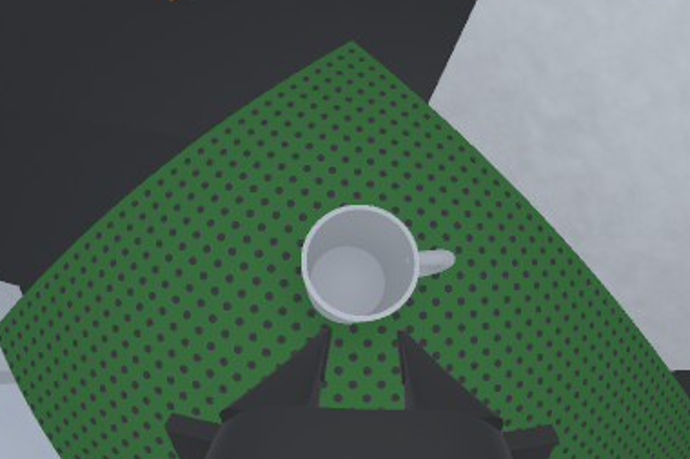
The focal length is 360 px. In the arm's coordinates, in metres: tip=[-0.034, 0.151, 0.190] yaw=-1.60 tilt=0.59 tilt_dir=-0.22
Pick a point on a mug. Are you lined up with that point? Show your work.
Mug: pixel (360, 269)
Going straight down, the gripper lands at: (340, 330)
Error right in the picture ≈ 0.015 m
Error up in the picture ≈ 0.050 m
Picture right, in the arm's axes = (cos(yaw), sin(yaw)) = (cos(-1.60), sin(-1.60)) = (-0.029, -1.000)
Picture up, in the arm's axes = (-sin(yaw), cos(yaw)) = (1.000, -0.029)
Move = error right * picture right + error up * picture up = 0.015 * (-0.029, -1.000) + 0.050 * (1.000, -0.029) = (0.050, -0.016) m
Goal = tip + move = (-0.034, 0.151) + (0.050, -0.016) = (0.016, 0.135) m
Length of the move = sqrt(0.050^2 + (-0.016)^2) = 0.052 m
Lined up (within 0.02 m)? 0.052 >= 0.02, so no
